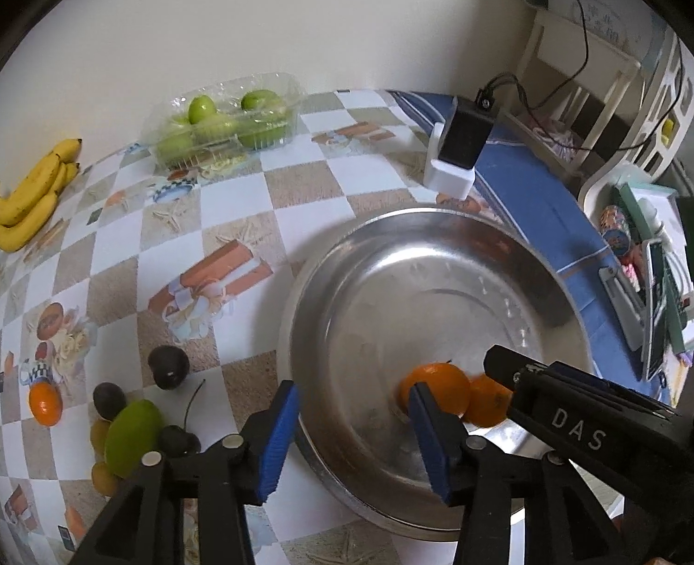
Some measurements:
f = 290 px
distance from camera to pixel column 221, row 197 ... 248 millimeters
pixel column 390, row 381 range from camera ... 177 millimeters
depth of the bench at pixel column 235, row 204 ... 244 millimeters
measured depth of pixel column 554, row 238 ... 268 millimeters
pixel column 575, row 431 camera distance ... 55 millimeters
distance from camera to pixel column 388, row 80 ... 401 millimeters
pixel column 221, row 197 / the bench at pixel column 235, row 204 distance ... 19 millimeters
